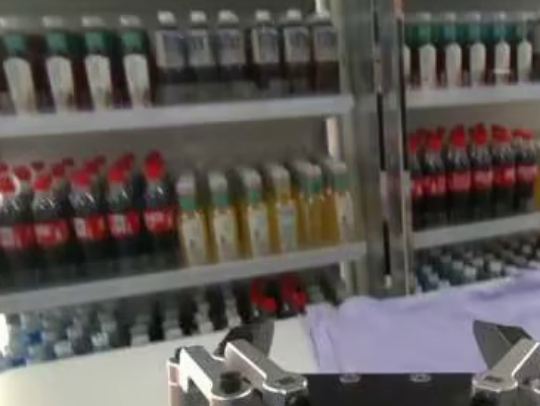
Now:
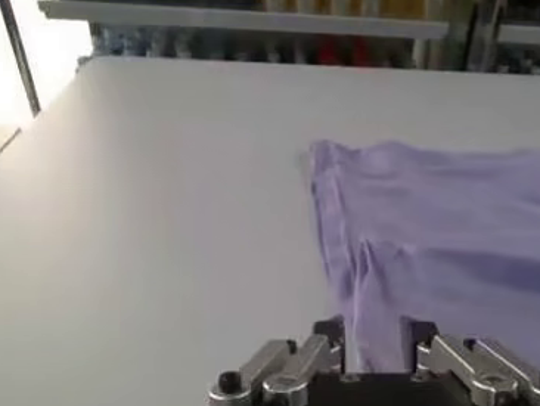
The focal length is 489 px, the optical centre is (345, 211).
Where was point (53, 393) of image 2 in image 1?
out of view
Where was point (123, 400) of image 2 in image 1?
out of view
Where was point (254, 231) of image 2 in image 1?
out of view
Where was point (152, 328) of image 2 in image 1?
out of view
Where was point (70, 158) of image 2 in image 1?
out of view
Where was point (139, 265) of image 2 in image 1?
out of view
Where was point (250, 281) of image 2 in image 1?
out of view
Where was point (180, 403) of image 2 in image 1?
out of view
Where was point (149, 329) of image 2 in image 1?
out of view
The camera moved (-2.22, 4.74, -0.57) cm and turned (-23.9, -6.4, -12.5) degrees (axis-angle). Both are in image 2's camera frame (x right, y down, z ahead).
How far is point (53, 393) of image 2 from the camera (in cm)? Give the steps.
In image 1: out of view, so can't triangulate
Depth by eye ≈ 23.6 cm
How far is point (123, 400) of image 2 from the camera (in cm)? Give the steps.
In image 1: out of view, so can't triangulate
Depth by eye ≈ 23.7 cm
